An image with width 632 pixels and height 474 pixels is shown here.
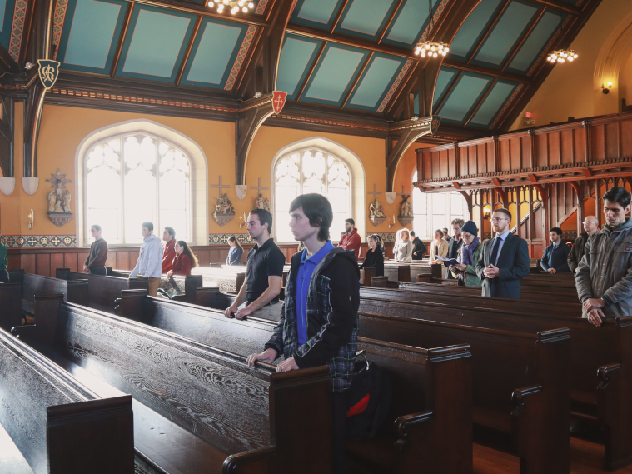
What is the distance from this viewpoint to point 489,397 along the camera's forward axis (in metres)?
3.05

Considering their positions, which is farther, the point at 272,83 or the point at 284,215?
the point at 284,215

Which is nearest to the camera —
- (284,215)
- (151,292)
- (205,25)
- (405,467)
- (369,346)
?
(405,467)

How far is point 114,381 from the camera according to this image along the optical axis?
139 inches

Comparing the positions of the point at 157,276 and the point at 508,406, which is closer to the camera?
the point at 508,406

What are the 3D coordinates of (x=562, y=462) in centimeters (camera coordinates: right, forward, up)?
(128, 294, -117)

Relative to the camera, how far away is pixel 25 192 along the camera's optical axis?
1057 centimetres

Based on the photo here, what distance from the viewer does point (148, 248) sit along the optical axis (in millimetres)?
6933

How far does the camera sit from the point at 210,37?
450 inches

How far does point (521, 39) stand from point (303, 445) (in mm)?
15132

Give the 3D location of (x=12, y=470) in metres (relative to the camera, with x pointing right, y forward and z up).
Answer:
(-1.23, 2.37, -0.94)

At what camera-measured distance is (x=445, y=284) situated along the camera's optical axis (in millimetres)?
6579

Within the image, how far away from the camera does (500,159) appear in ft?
43.4

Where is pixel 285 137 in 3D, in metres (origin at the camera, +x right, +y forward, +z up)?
(-0.72, 13.63, 2.36)

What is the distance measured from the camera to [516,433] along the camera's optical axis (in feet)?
8.72

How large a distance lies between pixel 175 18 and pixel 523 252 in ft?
28.6

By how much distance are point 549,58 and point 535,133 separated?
8.18 feet

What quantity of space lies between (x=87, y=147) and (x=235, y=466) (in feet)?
35.8

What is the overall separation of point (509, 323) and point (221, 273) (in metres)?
5.03

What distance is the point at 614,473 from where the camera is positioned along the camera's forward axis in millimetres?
3094

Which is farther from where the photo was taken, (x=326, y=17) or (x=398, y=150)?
(x=398, y=150)

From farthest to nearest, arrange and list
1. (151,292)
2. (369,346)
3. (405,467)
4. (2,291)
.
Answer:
1. (151,292)
2. (2,291)
3. (369,346)
4. (405,467)

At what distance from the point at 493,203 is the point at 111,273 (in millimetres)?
9078
